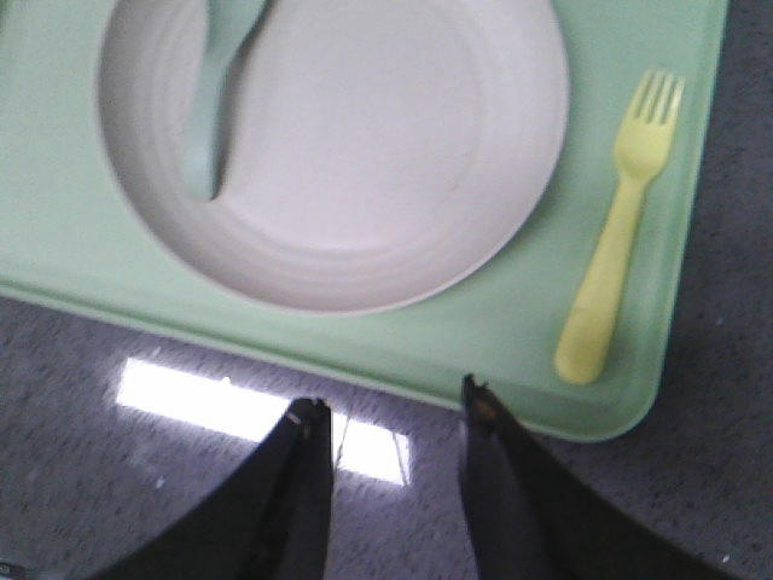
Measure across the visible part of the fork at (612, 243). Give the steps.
Physical size ≈ 16.3 cm
Edges: (571, 381), (664, 71)
Apparent size = √((664 - 571)² + (381 - 71)²) = 324 px
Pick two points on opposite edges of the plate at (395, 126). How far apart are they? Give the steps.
Physical size ≈ 21.2 cm
Edges: (109, 157), (557, 157)
Apparent size = 557 - 109 = 448 px
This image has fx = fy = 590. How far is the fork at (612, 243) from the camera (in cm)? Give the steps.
Distance = focal length × physical size / apparent size = 590 × 16.3 / 324 = 29.7 cm
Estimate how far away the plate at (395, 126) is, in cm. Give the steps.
Distance = focal length × physical size / apparent size = 590 × 21.2 / 448 = 27.9 cm
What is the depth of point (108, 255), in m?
0.31
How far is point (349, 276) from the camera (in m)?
0.29
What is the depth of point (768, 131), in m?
0.30
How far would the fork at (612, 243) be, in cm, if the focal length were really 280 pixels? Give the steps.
Distance = focal length × physical size / apparent size = 280 × 16.3 / 324 = 14.1 cm
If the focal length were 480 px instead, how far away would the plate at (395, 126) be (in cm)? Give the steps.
Distance = focal length × physical size / apparent size = 480 × 21.2 / 448 = 22.7 cm
